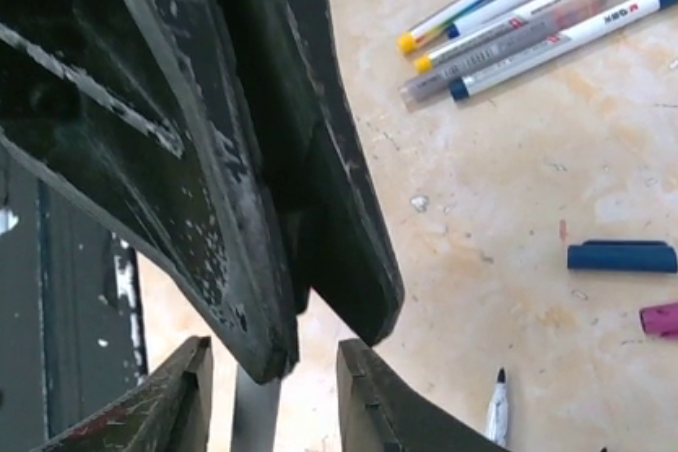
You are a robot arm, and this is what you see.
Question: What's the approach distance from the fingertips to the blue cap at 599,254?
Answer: 95 mm

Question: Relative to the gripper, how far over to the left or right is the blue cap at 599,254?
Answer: right 133 mm

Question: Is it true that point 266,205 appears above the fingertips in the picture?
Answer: yes

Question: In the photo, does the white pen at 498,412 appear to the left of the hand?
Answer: no

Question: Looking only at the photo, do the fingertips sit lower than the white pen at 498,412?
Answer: no

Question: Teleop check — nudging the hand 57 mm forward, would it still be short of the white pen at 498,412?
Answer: no

